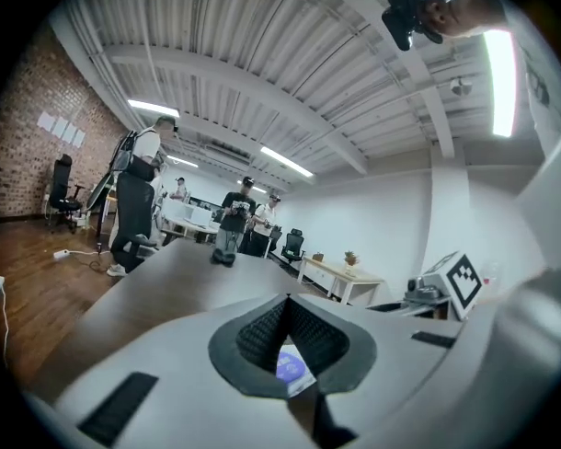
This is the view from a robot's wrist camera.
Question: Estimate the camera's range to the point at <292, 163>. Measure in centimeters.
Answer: 265.6 cm.

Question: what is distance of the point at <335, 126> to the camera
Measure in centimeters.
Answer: 201.1 cm.

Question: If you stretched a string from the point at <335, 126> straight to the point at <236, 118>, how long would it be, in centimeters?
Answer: 199.2 cm.

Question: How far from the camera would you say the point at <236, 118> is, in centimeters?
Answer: 245.0 cm.

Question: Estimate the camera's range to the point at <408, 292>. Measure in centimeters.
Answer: 16.0 cm.

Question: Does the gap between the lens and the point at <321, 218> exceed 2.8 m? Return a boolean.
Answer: True

